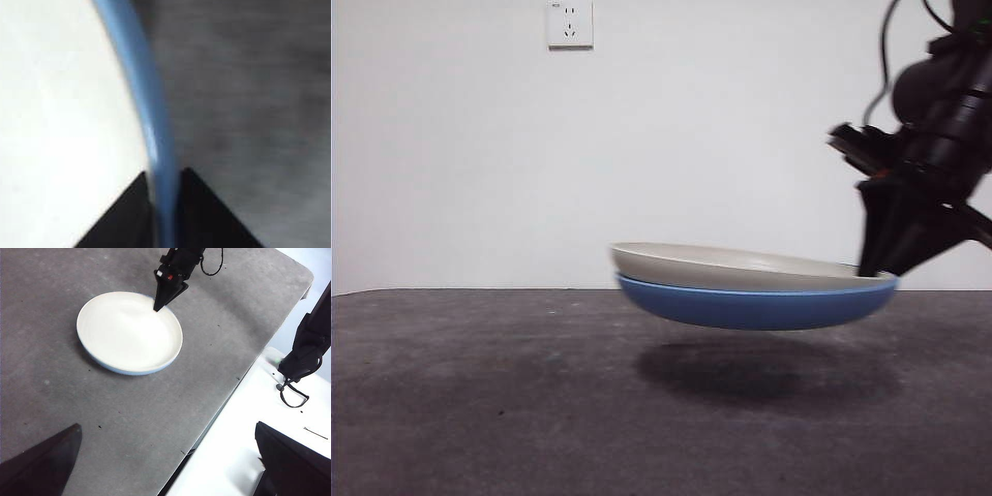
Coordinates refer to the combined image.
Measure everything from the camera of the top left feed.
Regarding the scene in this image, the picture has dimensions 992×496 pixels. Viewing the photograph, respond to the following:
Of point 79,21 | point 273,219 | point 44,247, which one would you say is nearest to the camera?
point 79,21

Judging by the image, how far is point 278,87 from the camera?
172mm

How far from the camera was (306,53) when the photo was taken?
16.4cm

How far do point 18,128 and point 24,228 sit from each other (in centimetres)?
3.2

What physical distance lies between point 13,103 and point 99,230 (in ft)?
0.221

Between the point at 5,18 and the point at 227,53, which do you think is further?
the point at 227,53

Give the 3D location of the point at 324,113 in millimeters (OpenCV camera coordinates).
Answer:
(49, -3, 168)

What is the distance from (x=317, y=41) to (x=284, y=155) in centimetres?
4.1

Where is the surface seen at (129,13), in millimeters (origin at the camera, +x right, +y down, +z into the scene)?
(-7, -21, 103)

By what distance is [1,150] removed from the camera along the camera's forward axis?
6.25 inches

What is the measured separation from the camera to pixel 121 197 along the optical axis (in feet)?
0.363

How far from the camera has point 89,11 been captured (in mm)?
127

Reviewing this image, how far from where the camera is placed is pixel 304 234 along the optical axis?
187mm

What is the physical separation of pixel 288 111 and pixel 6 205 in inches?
3.62

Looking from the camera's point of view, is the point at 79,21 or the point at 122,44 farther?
the point at 79,21

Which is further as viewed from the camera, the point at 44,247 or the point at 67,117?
the point at 44,247

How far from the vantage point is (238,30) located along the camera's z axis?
17.2 cm

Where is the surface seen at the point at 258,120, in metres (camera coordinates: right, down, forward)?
(0.031, -0.001, 0.180)

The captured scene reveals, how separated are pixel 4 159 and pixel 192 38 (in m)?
0.072

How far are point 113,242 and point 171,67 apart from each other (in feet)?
0.348

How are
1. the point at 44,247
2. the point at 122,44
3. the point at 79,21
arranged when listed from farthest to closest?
1. the point at 44,247
2. the point at 79,21
3. the point at 122,44

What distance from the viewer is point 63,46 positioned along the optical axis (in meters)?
0.135

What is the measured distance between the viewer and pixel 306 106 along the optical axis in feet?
0.558
